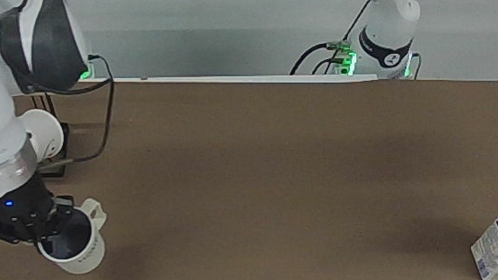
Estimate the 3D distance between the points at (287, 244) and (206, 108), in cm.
37.3
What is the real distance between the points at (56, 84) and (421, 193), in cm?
73.3
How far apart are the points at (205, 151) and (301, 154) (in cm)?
19.5
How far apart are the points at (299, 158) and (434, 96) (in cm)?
35.7
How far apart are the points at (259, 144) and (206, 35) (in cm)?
91.0
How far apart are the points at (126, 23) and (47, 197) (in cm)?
126.7
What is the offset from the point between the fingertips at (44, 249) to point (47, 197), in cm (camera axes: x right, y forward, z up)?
3.2, -8.9, 7.8
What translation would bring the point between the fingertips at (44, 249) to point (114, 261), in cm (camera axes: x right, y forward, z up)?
7.6, 15.1, -3.9
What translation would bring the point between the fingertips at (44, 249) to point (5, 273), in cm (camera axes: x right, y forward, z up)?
-11.1, 13.8, -5.8
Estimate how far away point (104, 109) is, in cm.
119.8
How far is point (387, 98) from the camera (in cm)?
121.4
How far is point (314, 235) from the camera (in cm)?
101.4
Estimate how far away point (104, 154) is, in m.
1.12
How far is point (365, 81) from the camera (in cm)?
125.1
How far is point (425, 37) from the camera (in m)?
1.97
